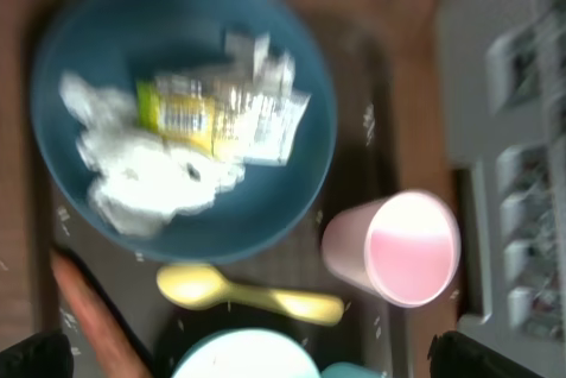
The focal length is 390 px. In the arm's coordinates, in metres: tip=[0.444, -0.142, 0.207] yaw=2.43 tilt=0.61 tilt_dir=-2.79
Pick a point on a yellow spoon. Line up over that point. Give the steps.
Yellow spoon: at (194, 285)
Spot straight below the gripper: (159, 276)
Error right in the picture ≈ 0.026 m
Error up in the picture ≈ -0.007 m
Picture right, in the arm's axes = (cos(yaw), sin(yaw)) = (cos(2.43), sin(2.43)) = (-0.757, 0.653)
Picture up, in the arm's axes = (-sin(yaw), cos(yaw)) = (-0.653, -0.757)
Move = error right × picture right + error up × picture up = 0.026 × (-0.757, 0.653) + (-0.007) × (-0.653, -0.757) = (-0.015, 0.022) m
New position = tip + move = (0.444, -0.142) + (-0.015, 0.022) = (0.429, -0.120) m
Length of the move = √((-0.015)² + 0.022²) = 0.027 m
Lined up already (within 0.02 m)? 0.027 ≥ 0.02, so no
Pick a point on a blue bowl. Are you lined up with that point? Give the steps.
Blue bowl: at (114, 39)
Spot straight below the gripper: (159, 276)
Error right in the picture ≈ -0.037 m
Error up in the picture ≈ 0.166 m
Picture right, in the arm's axes = (cos(yaw), sin(yaw)) = (cos(2.43), sin(2.43)) = (-0.757, 0.653)
Picture up, in the arm's axes = (-sin(yaw), cos(yaw)) = (-0.653, -0.757)
Move = error right × picture right + error up × picture up = -0.037 × (-0.757, 0.653) + 0.166 × (-0.653, -0.757) = (-0.080, -0.150) m
New position = tip + move = (0.444, -0.142) + (-0.080, -0.150) = (0.364, -0.292) m
Length of the move = √((-0.080)² + (-0.150)²) = 0.170 m
Lined up (within 0.02 m)? 0.170 ≥ 0.02, so no
